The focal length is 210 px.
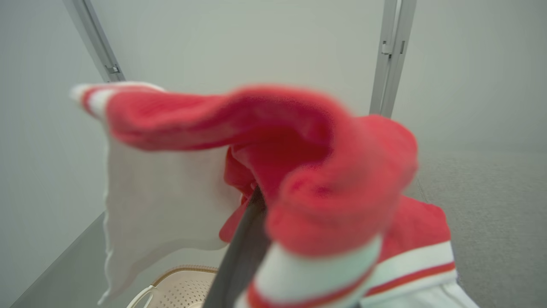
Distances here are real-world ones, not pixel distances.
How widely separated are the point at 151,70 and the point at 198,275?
744 mm

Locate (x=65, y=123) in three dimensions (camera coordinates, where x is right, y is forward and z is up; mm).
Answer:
(-634, 614, 92)

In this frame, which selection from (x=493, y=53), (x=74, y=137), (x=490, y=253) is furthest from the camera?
(x=74, y=137)

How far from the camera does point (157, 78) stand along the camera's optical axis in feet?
2.667

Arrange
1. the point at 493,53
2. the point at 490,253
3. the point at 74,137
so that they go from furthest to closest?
the point at 74,137
the point at 493,53
the point at 490,253

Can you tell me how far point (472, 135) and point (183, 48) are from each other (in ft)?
3.393

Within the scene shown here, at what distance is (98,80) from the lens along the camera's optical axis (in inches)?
27.60

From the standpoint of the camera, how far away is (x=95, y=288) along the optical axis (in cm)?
61.0

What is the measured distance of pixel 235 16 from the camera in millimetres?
637

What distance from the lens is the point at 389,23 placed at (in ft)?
1.885

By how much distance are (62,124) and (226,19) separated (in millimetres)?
595

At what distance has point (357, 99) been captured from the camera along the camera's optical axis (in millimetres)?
710

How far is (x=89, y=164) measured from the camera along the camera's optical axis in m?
0.691

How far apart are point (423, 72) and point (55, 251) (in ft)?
4.051

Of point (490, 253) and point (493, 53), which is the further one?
point (493, 53)

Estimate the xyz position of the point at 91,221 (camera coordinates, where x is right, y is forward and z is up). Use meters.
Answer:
(-0.624, 0.697, -0.235)

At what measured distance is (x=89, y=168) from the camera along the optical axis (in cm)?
68.9

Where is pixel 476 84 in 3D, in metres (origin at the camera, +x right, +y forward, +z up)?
(0.612, 0.602, 0.206)

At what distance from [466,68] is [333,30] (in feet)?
1.317

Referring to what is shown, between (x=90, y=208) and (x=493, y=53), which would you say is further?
(x=90, y=208)

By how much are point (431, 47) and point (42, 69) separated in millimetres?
1102

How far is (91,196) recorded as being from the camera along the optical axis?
2.296 ft
